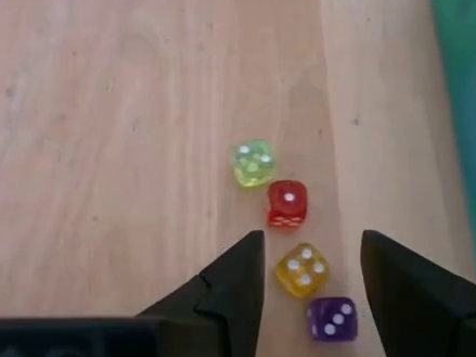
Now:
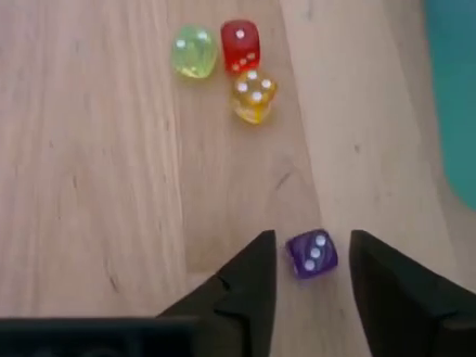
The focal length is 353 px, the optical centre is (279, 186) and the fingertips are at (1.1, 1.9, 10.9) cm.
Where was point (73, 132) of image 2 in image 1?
[118, 212]
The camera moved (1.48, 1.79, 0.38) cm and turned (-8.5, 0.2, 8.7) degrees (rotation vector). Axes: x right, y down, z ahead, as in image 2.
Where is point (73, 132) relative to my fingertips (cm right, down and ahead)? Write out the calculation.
Match in image 1: (118, 212)
Lens distortion: small
Without the rotation = (118, 212) rotated by (8.5, -0.2, -8.7) degrees = (119, 184)
Disparity in y = 184 − 132 = 52 px
Pixels from centre = 184 − 186 = -2 px
Depth = (focal length × move down − pixels from centre × move ahead) / disparity = (353 × 1.79 − (-2) × 0.38) / 52 = (631.87 − (-0.76)) / 52 = 632.63 / 52 = 12.2 cm
Right of the camera = (x − centre x) × depth / focal length = (73 − 279) × 12.2 / 353 = -7.1 cm
Down from the camera = (y − centre y) × depth / focal length = (132 − 186) × 12.2 / 353 = -1.9 cm
Offset = (right, down, depth) − fingertips = (-7.1, -1.9, 12.2) − (1.1, 1.9, 10.9) = (-8.2, -3.8, 1.3) cm
Would the fingertips close on that exact spot? no
